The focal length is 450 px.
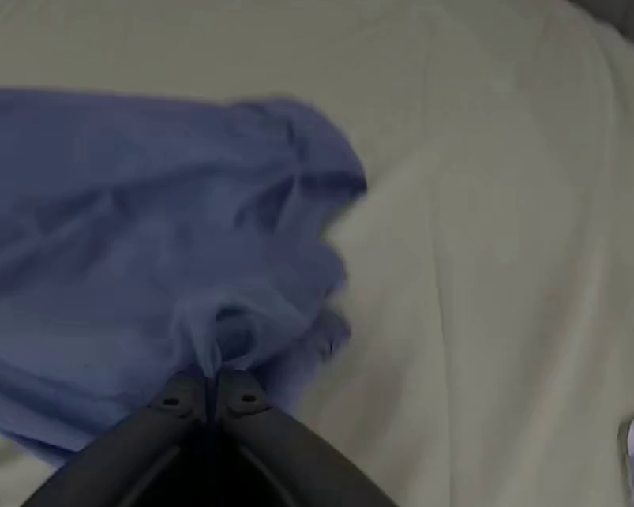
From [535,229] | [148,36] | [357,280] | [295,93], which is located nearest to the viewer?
[357,280]

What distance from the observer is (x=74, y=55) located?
18.26 inches

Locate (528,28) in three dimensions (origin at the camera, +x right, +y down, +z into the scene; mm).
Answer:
(350, -331, 606)

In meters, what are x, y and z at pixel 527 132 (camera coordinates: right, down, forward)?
(0.225, -0.116, 0.432)

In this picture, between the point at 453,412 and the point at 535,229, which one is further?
the point at 535,229

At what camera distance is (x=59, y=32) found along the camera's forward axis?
503 mm

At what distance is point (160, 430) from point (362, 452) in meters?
0.189

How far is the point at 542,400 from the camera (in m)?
0.272

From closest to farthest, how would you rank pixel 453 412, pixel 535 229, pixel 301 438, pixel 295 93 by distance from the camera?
pixel 301 438 < pixel 453 412 < pixel 535 229 < pixel 295 93

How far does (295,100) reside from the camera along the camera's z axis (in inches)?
15.74

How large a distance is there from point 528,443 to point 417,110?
319 millimetres

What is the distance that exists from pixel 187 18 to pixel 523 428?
600mm

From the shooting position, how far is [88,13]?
54.9cm

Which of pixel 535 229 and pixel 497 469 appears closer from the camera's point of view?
pixel 497 469

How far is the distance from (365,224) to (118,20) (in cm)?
48.1

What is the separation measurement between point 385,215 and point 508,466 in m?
0.201

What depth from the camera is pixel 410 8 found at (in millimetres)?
610

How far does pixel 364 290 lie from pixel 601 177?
28.7cm

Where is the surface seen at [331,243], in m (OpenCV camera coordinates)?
(0.010, -0.007, 0.327)

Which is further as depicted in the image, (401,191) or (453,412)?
(401,191)

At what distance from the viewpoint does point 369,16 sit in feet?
1.887

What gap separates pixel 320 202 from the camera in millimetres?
333

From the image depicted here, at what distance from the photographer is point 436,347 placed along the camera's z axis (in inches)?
11.37
